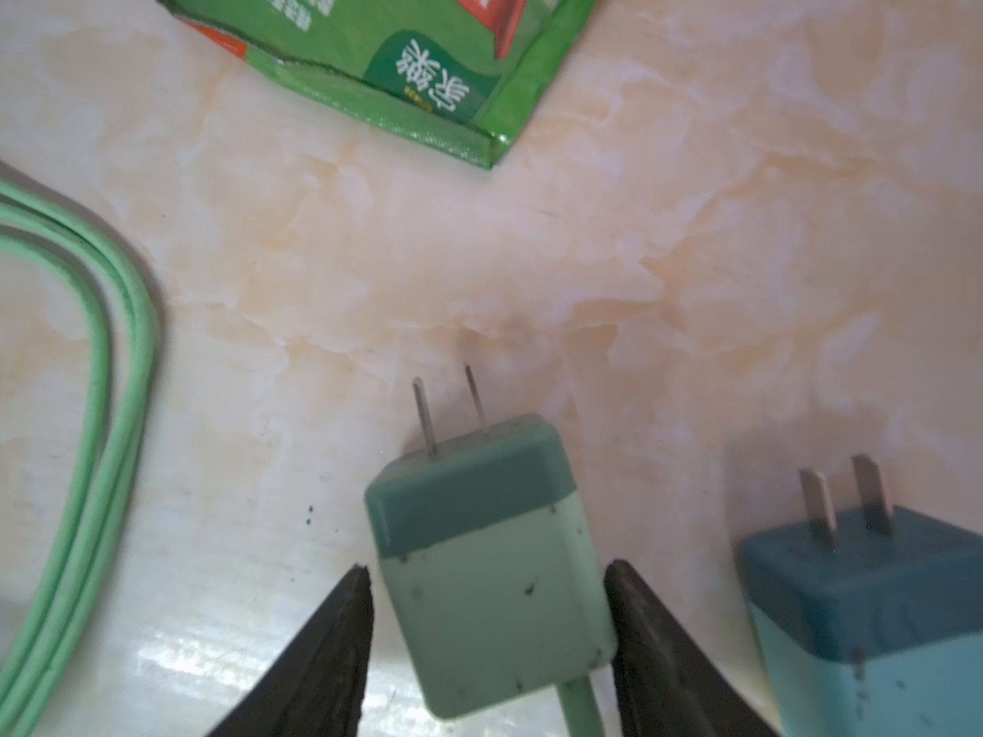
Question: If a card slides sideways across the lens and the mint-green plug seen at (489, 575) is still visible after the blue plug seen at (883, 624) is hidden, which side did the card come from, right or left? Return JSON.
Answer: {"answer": "right"}

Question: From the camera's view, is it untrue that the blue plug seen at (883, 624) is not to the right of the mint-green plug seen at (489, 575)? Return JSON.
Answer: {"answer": "yes"}

